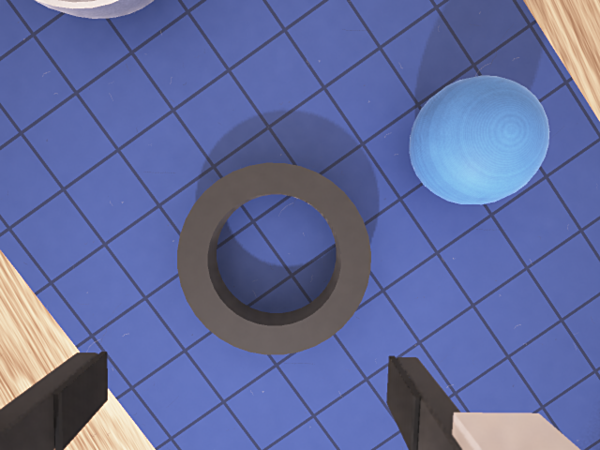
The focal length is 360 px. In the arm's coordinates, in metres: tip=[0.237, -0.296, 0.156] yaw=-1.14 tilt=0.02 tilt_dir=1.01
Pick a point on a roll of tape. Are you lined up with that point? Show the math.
Roll of tape: pixel (247, 319)
Where the gripper would land: (273, 281)
Gap right in the picture ≈ -0.014 m
Gap up in the picture ≈ -0.018 m
Picture right, in the arm's axes = (cos(yaw), sin(yaw)) = (cos(-1.14), sin(-1.14)) = (0.418, -0.909)
Picture up, in the arm's axes = (-sin(yaw), cos(yaw)) = (0.909, 0.418)
Move = gap right × picture right + gap up × picture up = -0.014 × (0.418, -0.909) + (-0.018) × (0.909, 0.418) = (-0.022, 0.005) m
Target = tip + move = (0.237, -0.296) + (-0.022, 0.005) = (0.215, -0.291) m
Distance to move = √((-0.022)² + 0.005²) = 0.023 m
Lined up (within 0.02 m)? 0.023 ≥ 0.02, so no
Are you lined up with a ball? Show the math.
Ball: pixel (479, 140)
Where the gripper would land: (273, 281)
Gap right in the picture ≈ 0.095 m
Gap up in the picture ≈ 0.081 m
Picture right, in the arm's axes = (cos(yaw), sin(yaw)) = (cos(-1.14), sin(-1.14)) = (0.418, -0.909)
Picture up, in the arm's axes = (-sin(yaw), cos(yaw)) = (0.909, 0.418)
Move = gap right × picture right + gap up × picture up = 0.095 × (0.418, -0.909) + 0.081 × (0.909, 0.418) = (0.113, -0.052) m
Target = tip + move = (0.237, -0.296) + (0.113, -0.052) = (0.350, -0.348) m
Distance to move = √(0.113² + (-0.052)²) = 0.124 m
Lined up (within 0.02 m)? 0.124 ≥ 0.02, so no
